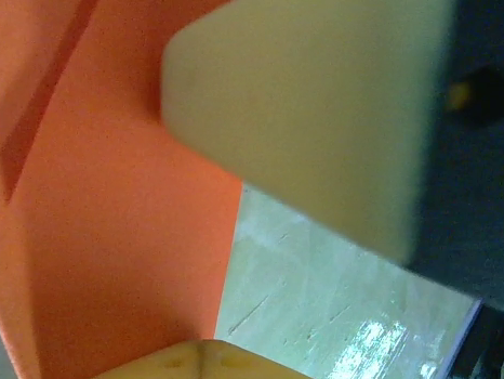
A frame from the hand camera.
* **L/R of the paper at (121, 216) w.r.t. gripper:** left
